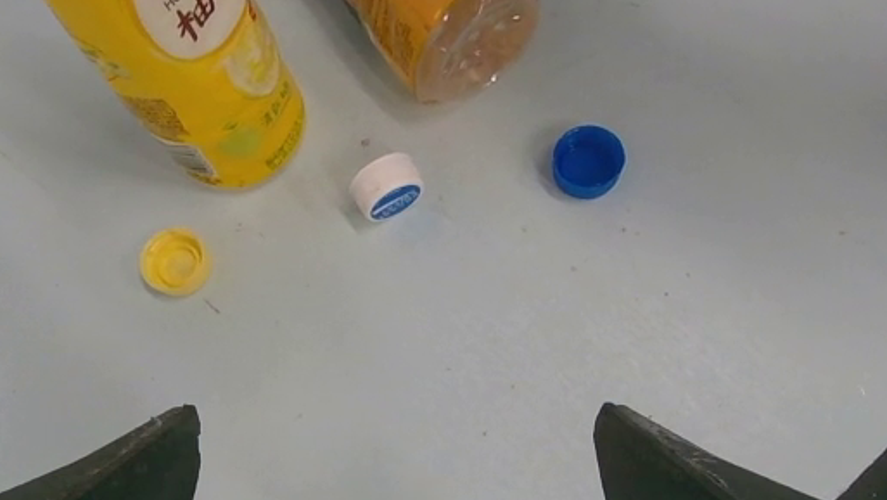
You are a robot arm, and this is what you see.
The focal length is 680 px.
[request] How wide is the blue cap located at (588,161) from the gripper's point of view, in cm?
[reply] 3cm
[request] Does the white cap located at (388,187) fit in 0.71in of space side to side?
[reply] No
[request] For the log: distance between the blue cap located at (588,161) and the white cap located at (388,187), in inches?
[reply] 4in
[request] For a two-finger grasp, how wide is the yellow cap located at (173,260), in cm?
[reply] 3cm
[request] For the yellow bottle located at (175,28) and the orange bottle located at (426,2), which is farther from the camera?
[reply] The orange bottle
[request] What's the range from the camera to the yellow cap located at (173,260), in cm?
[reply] 31cm
